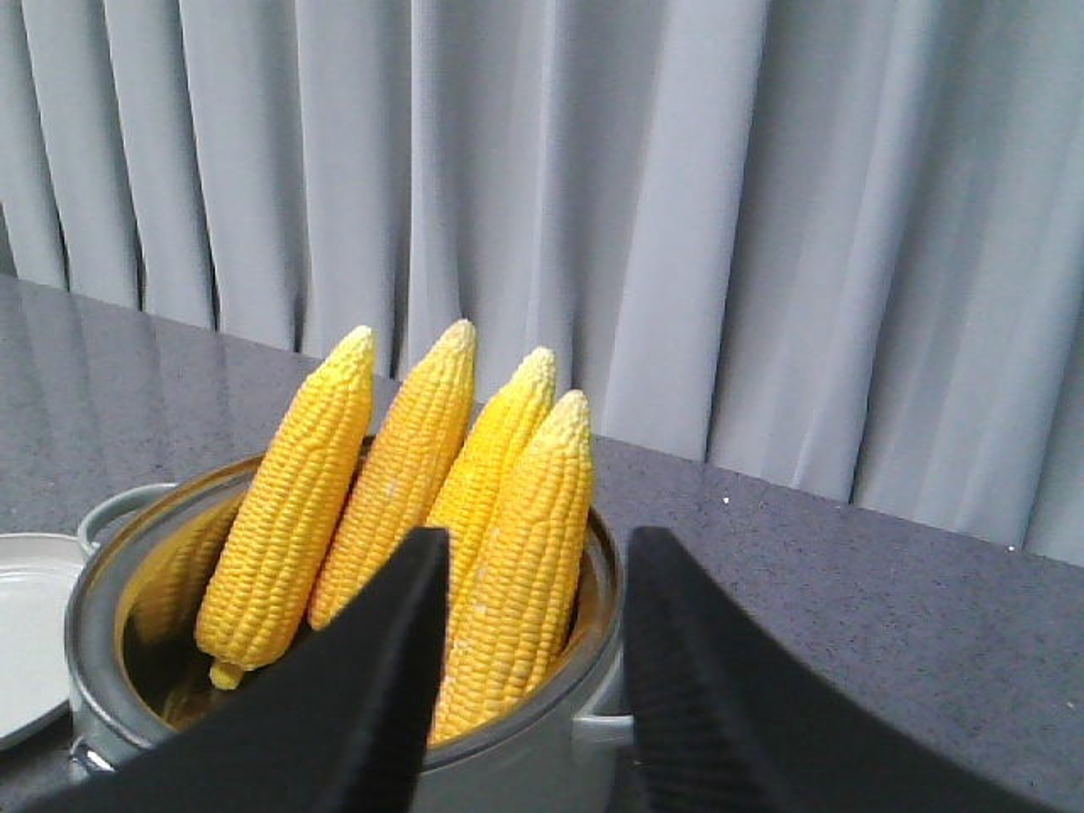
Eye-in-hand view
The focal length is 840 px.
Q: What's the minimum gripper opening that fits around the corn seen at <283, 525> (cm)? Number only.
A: 4.5
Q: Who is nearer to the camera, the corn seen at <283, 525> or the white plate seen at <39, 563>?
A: corn
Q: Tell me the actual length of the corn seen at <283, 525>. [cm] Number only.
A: 19.1
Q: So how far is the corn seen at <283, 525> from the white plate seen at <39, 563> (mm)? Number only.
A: 254
